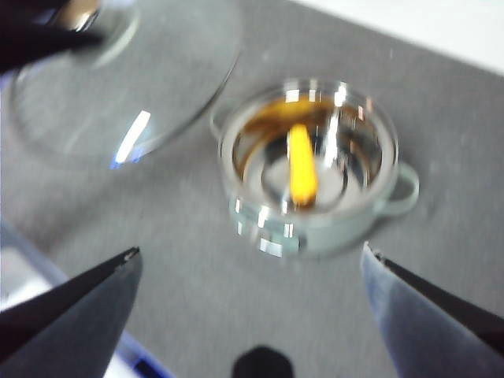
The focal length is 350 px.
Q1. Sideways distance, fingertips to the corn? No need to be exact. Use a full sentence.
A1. Measured left/right from the fingertips, the corn sits 7 cm to the right.

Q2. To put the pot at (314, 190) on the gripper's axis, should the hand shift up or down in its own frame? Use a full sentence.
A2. In the tool frame, pointing straight at the pot at (314, 190) requires the gripper to move down.

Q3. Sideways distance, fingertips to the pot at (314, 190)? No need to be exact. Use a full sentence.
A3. Measured left/right from the fingertips, the pot sits 8 cm to the right.

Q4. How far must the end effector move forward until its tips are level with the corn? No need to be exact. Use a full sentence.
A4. Measured along the approach axis, the fingertips are short of the corn by 40 cm.

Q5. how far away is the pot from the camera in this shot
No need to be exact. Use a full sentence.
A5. Seen from the camera, the pot lies at a depth of 53 cm.

